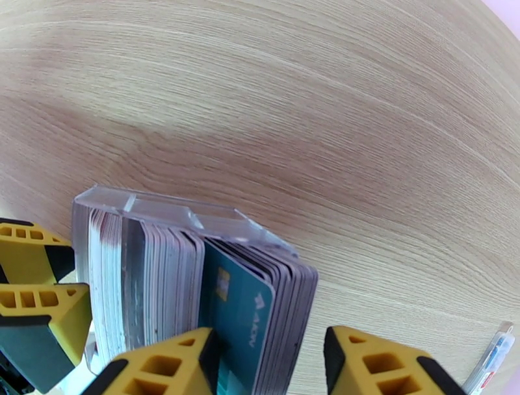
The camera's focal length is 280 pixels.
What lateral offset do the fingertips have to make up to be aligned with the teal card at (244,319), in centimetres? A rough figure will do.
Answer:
1 to the left
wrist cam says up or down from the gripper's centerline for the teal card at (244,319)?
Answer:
up
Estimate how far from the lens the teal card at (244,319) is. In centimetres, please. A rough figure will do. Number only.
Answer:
8
